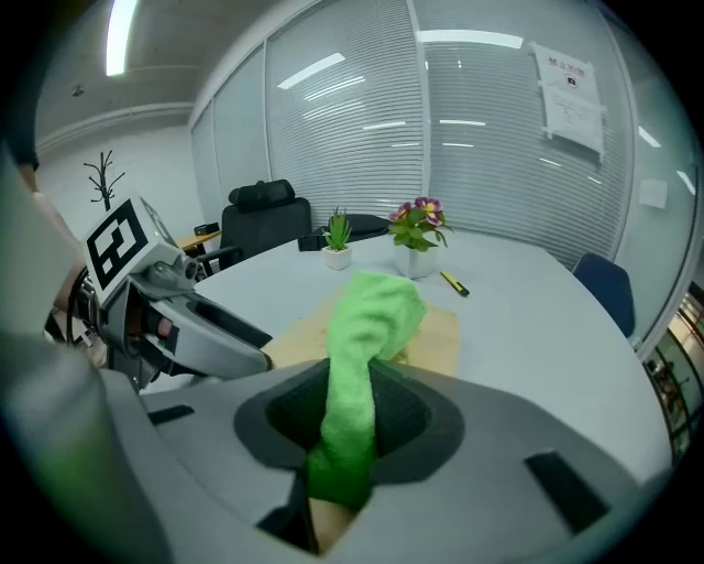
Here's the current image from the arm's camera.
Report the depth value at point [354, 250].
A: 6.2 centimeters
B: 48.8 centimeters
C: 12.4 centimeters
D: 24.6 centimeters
B
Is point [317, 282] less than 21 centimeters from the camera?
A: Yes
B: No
B
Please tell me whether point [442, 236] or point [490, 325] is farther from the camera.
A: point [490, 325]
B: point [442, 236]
B
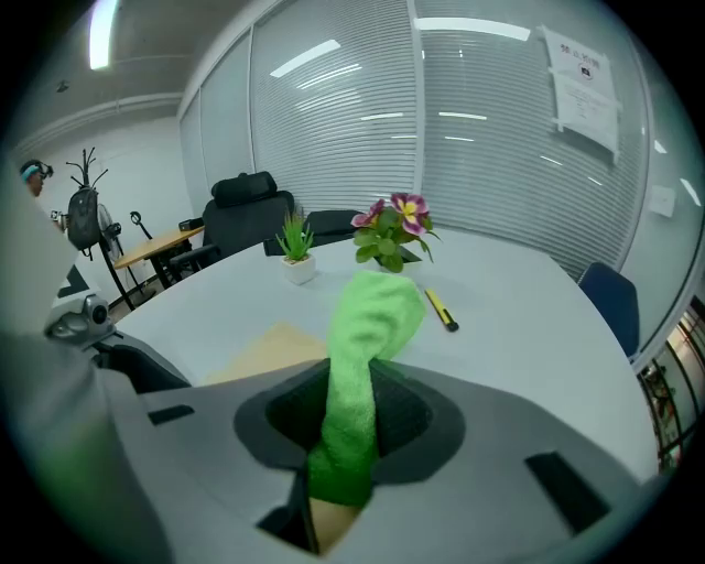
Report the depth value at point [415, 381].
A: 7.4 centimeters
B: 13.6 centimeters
A
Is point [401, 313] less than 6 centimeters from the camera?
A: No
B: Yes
A
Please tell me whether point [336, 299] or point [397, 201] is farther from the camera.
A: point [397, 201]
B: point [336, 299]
B
